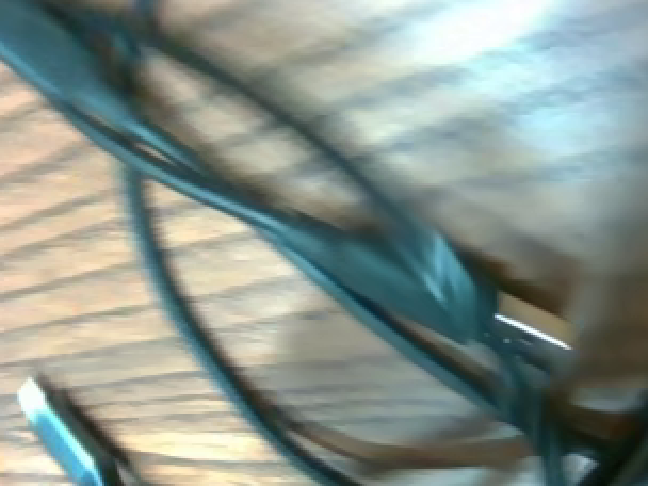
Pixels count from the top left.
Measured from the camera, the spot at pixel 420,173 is 11.6 centimetres away.
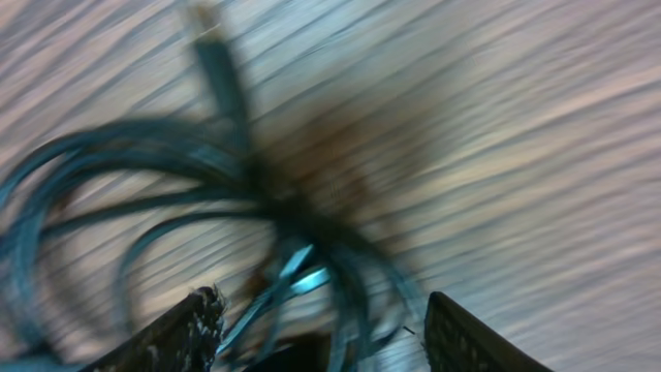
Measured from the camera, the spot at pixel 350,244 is 13.7 centimetres away.
